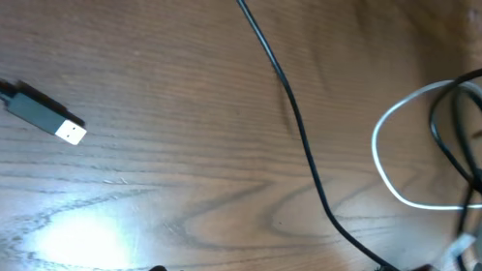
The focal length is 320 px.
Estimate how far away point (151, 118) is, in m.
0.226
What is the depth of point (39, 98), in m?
0.185
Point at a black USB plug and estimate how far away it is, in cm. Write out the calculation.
Pixel: (49, 115)
Edges: (13, 114), (29, 86)
Span in the image = √((29 − 13)² + (114 − 86)²) = 32 px
Physical span ≈ 1.9 cm
Distance from the camera = focal length × physical span / span in the image = 320 × 1.9 / 32 = 19.0 cm
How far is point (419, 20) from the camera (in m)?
0.357
